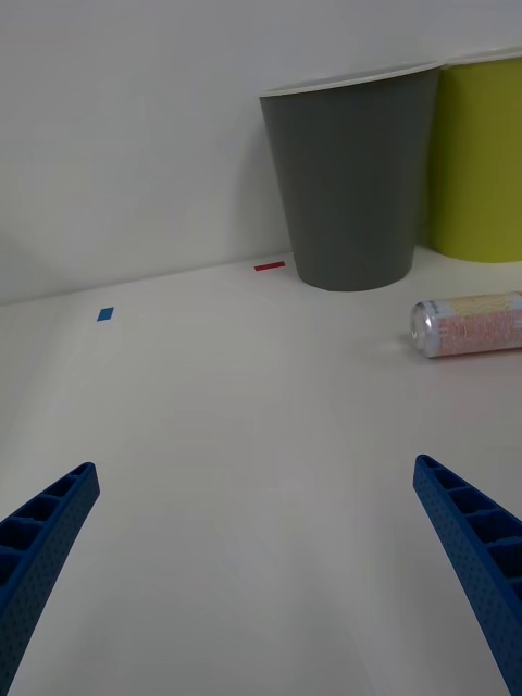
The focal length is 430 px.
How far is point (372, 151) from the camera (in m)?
0.44
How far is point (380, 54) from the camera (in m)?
0.55
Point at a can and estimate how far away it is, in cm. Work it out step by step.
Pixel: (471, 326)
Endpoints: (464, 296), (470, 354)
Apparent span = sqrt((470 - 464)**2 + (354 - 296)**2) = 58 px
Physical span ~ 5.3 cm
Distance = focal length * physical span / apparent span = 430 * 5.3 / 58 = 39.3 cm
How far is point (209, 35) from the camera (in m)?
0.52
